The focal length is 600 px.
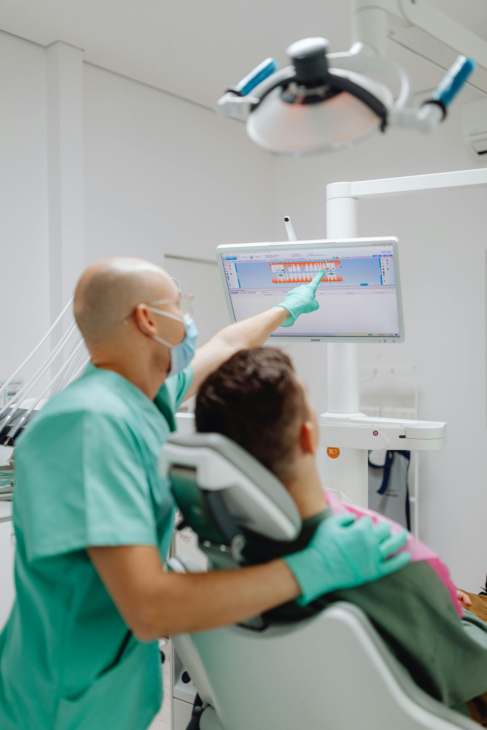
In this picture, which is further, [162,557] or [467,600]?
[467,600]

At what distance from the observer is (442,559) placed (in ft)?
11.5

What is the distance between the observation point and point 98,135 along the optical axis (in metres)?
3.14

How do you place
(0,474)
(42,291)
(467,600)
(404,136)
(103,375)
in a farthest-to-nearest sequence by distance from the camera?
(404,136)
(42,291)
(0,474)
(467,600)
(103,375)

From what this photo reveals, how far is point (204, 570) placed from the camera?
1006mm

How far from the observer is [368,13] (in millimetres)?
1061

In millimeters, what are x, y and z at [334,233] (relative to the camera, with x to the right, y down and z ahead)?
(313, -452, 2043)

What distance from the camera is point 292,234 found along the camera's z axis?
1.97m

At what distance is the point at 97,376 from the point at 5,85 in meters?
2.34

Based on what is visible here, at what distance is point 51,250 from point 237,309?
132 centimetres

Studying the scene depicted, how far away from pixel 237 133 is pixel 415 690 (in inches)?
148

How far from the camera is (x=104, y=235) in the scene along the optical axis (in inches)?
126

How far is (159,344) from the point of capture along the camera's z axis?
111 cm

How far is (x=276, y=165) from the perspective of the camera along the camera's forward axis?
14.2 ft

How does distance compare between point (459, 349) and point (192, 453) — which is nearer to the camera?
point (192, 453)

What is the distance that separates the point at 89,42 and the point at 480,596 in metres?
2.89

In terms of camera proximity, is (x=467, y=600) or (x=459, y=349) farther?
(x=459, y=349)

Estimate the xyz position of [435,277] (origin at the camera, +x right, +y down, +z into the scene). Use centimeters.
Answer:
(112, -51, 347)

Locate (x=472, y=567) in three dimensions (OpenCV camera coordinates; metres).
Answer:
(1.29, 1.15, 3.38)

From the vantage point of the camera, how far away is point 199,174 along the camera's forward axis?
3.73 m

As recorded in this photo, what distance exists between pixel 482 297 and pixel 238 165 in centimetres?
180

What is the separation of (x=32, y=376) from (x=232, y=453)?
2.32 metres

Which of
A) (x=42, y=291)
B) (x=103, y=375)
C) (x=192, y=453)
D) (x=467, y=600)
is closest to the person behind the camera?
(x=192, y=453)
